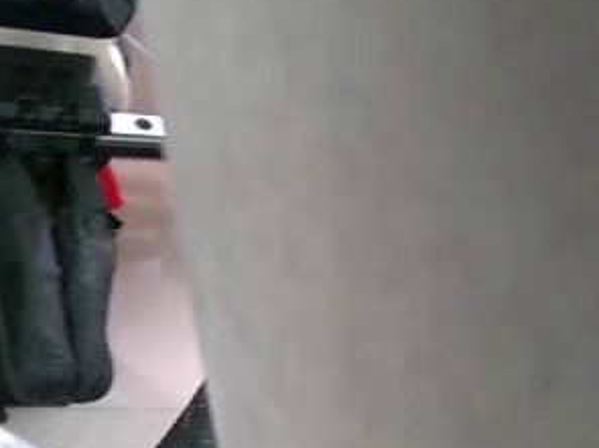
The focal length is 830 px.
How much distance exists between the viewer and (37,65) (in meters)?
0.232

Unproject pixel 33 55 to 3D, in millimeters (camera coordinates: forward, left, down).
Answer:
(232, 71, -46)

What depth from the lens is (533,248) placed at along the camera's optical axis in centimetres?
4.3

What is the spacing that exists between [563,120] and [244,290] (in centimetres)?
2.4

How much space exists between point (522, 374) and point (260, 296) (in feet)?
0.057

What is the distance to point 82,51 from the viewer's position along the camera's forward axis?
0.237 meters

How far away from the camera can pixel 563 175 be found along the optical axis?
0.041m

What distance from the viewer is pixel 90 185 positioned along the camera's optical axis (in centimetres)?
23.0

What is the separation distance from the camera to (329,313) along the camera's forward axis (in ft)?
0.163

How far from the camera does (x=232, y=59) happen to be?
48mm

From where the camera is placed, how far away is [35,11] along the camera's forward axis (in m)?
0.232

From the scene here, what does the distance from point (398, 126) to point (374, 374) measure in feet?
0.052

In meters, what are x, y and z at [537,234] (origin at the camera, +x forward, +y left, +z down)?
(0.042, -0.013, 0.001)

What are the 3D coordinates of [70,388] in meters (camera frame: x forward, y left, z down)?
(0.219, 0.058, 0.042)

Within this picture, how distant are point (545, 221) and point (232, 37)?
21mm

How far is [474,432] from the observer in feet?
0.159
